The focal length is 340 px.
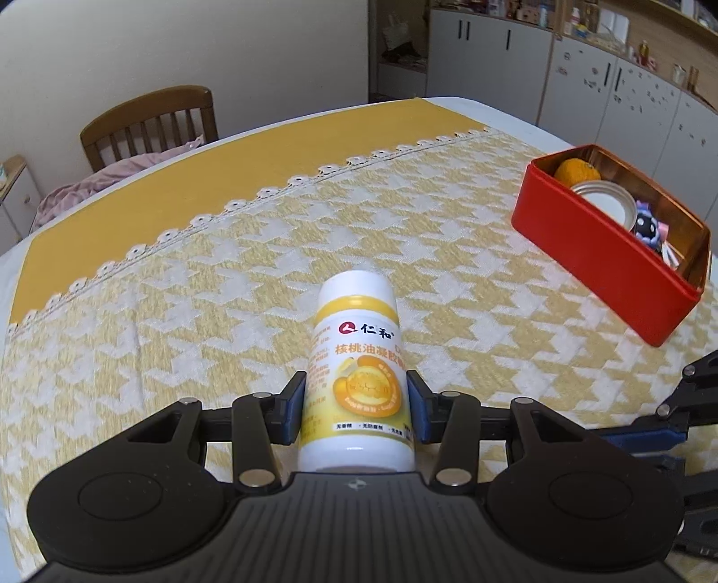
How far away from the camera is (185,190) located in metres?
0.326

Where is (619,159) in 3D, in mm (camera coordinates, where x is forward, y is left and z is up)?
(282, -310, 164)

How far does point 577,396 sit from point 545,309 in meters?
0.070

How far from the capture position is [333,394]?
0.121 metres

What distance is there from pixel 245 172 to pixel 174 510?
1.180ft

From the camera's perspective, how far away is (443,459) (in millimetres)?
66

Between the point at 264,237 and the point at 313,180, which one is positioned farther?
the point at 313,180

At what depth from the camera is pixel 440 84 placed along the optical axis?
2157 millimetres

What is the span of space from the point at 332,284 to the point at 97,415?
0.582 feet

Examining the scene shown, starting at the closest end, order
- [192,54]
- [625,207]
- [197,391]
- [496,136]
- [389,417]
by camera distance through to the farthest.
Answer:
[389,417]
[197,391]
[625,207]
[496,136]
[192,54]

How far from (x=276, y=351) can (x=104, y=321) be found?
0.494ft

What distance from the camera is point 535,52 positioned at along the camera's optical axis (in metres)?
1.413

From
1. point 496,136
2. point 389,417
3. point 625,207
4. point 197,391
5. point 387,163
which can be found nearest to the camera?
point 389,417

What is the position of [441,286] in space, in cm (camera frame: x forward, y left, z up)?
(23.1, -5.9, 0.9)

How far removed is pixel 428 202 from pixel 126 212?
1.075 ft

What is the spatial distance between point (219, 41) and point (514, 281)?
1094 millimetres

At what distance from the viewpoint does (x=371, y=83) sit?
2.647m

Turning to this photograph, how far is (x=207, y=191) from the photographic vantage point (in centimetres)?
32.1

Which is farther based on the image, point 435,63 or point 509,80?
point 435,63

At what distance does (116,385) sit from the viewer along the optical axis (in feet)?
0.582

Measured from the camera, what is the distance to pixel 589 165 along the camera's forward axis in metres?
0.253

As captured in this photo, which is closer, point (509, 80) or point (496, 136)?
point (496, 136)

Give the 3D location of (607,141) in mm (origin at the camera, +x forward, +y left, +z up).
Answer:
(1366, -1438, 905)
